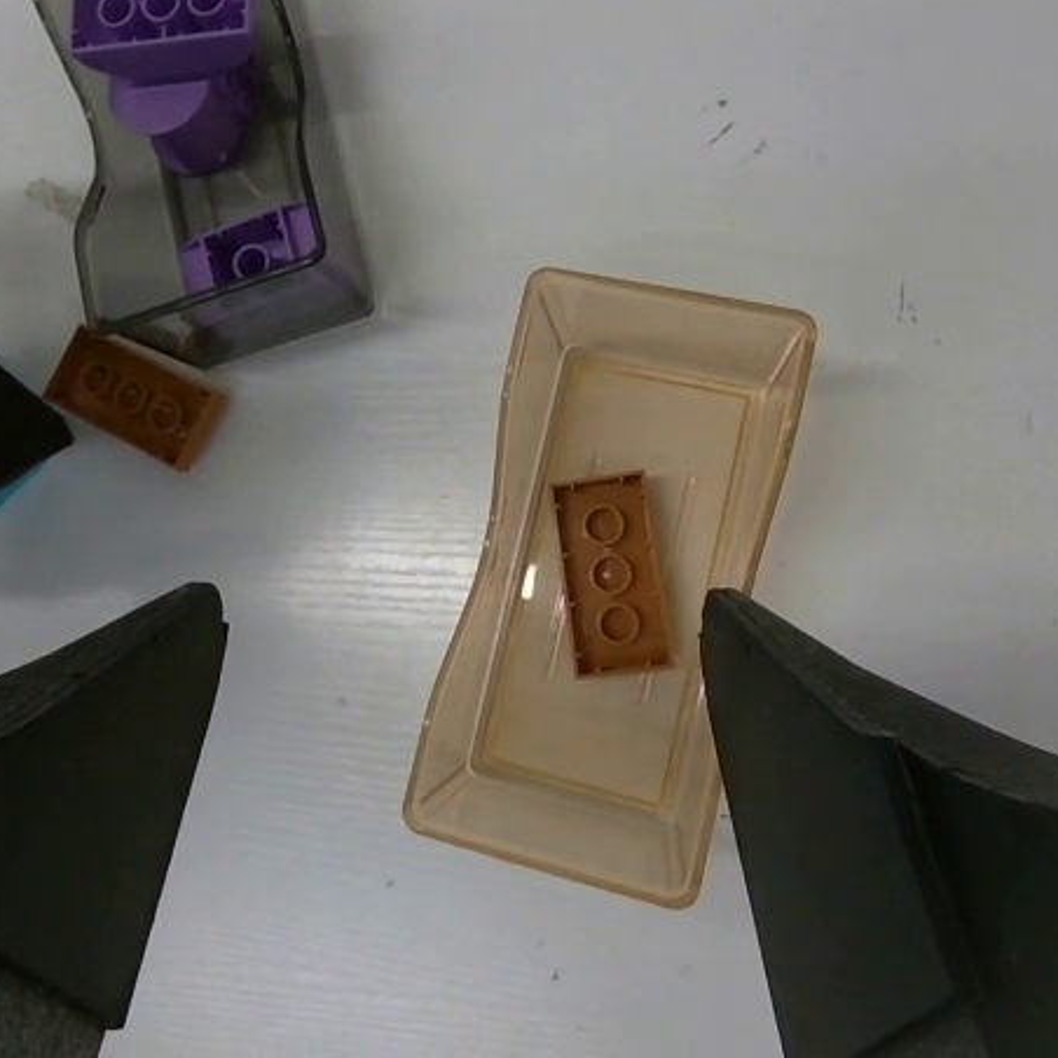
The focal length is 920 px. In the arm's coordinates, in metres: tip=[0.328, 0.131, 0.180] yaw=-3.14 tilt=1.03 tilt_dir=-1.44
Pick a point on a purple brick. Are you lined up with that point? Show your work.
Purple brick: at (162, 17)
Going straight down, the gripper lands at: (574, 616)
Error right in the picture ≈ -0.133 m
Error up in the picture ≈ 0.199 m
Picture right, in the arm's axes = (cos(yaw), sin(yaw)) = (cos(-3.14), sin(-3.14)) = (-1.000, -0.002)
Picture up, in the arm's axes = (-sin(yaw), cos(yaw)) = (0.002, -1.000)
Move = error right × picture right + error up × picture up = -0.133 × (-1.000, -0.002) + 0.199 × (0.002, -1.000) = (0.133, -0.199) m
New position = tip + move = (0.328, 0.131) + (0.133, -0.199) = (0.461, -0.068) m
Distance to move = √(0.133² + (-0.199)²) = 0.239 m
Lined up (within 0.02 m)? 0.239 ≥ 0.02, so no
